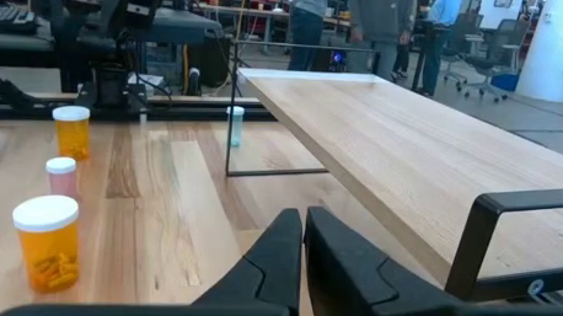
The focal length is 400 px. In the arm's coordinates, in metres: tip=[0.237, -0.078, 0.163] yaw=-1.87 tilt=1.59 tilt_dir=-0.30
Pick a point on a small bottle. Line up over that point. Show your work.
Small bottle: pixel (59, 166)
Spot straight below the gripper: below the image
Offset right in the image ~ -0.203 m
Offset up in the image ~ 0.268 m
Image right, in the arm's axes = (cos(yaw), sin(yaw)) = (cos(-1.87), sin(-1.87)) = (-0.295, -0.956)
Image up, in the arm's axes = (-sin(yaw), cos(yaw)) = (0.956, -0.295)
Move = offset right * image right + offset up * image up = -0.203 * (-0.295, -0.956) + 0.268 * (0.956, -0.295) = (0.316, 0.115) m
New position = tip + move = (0.237, -0.078) + (0.316, 0.115) = (0.553, 0.037) m
Distance to move = sqrt(0.316**2 + 0.115**2) = 0.336 m
Lined up to begin with (within 0.02 m)? 0.336 >= 0.02, so no
